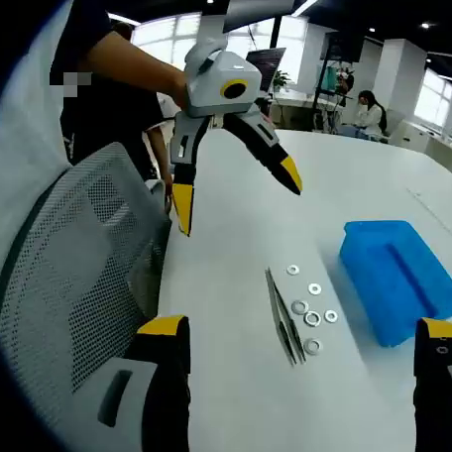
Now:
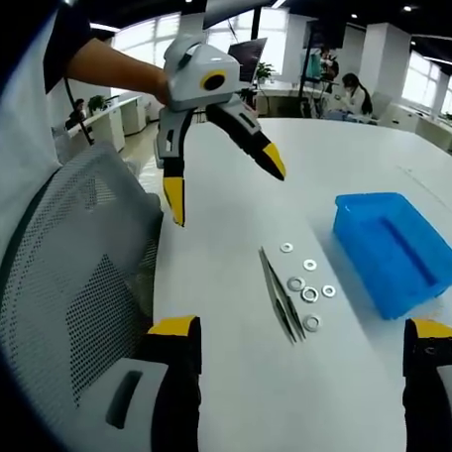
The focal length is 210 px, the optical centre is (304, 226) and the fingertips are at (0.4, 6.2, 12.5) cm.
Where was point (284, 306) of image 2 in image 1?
[287, 328]
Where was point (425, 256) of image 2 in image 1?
[427, 286]
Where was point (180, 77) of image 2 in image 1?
[200, 82]
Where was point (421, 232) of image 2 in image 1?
[425, 262]
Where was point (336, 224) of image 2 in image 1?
[343, 249]
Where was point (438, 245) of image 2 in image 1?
[441, 276]
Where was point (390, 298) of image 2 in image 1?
[390, 327]
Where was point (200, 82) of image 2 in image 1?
[221, 90]
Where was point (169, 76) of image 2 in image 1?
[189, 80]
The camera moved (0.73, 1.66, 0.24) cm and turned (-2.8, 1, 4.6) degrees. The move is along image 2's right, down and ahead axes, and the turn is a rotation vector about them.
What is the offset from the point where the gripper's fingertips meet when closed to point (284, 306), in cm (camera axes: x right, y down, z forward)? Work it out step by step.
Match in image 1: (287, 328)
Lens distortion: too large to triangulate
Estimated depth: about 20.4 cm
Right of the camera: about -2.1 cm
Down from the camera: about 8.1 cm
From the fingertips = (right, down, depth) - fingertips = (-2.1, 8.1, 20.4) - (0.4, 6.2, 12.5) = (-2.5, 1.9, 7.9) cm
If I closed now, would that point be between the fingertips? no
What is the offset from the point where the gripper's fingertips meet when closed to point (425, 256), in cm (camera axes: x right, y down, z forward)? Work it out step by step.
Match in image 1: (427, 286)
Lens distortion: too large to triangulate
Estimated depth: about 26.3 cm
Right of the camera: about 17.3 cm
Down from the camera: about 4.2 cm
From the fingertips = (right, down, depth) - fingertips = (17.3, 4.2, 26.3) - (0.4, 6.2, 12.5) = (16.9, -2.0, 13.8) cm
If I closed now, would that point be between the fingertips? no
